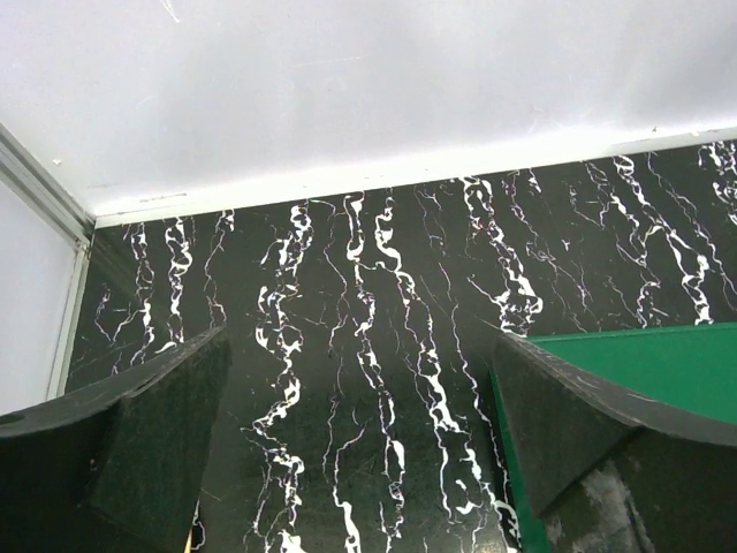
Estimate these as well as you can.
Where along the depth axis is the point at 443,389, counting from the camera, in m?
0.468 meters
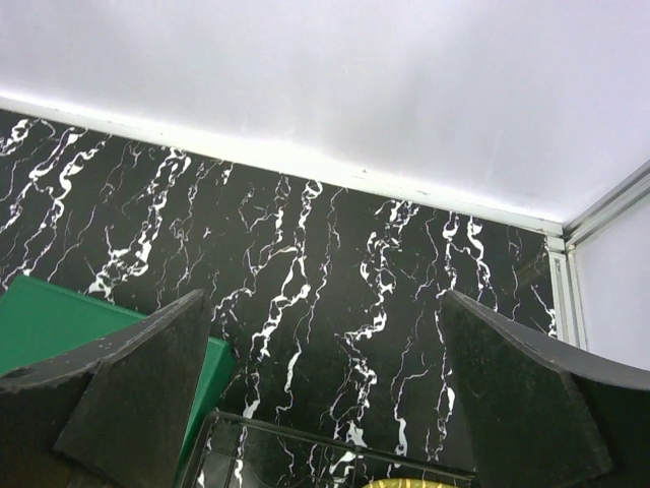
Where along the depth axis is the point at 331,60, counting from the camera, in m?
0.475 meters
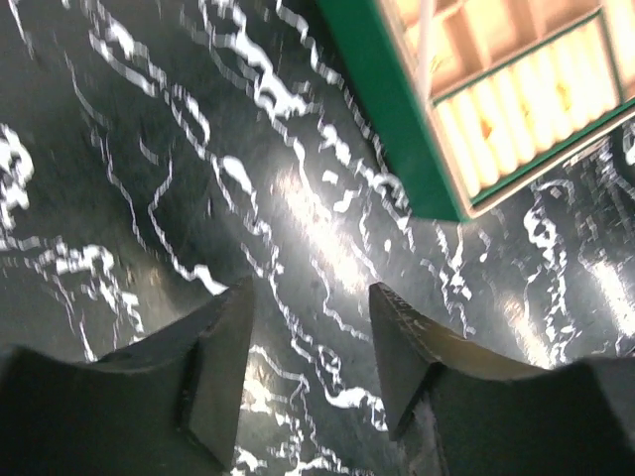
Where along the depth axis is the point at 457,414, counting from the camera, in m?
0.056 meters
